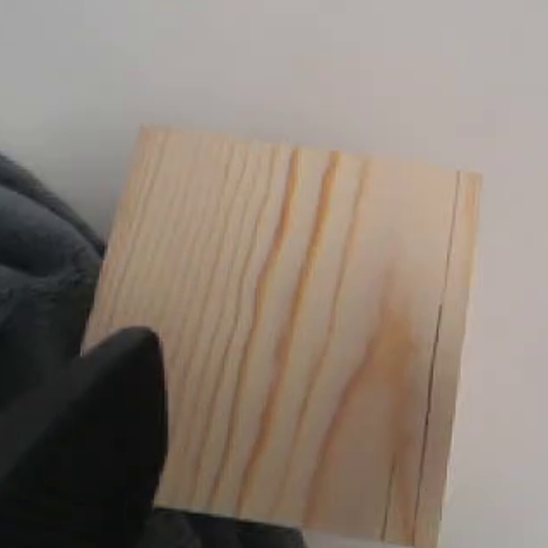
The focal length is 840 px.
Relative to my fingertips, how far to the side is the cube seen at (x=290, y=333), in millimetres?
17 millimetres to the left, more or less.
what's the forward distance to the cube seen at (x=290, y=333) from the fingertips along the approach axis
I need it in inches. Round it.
Something like 2 inches.
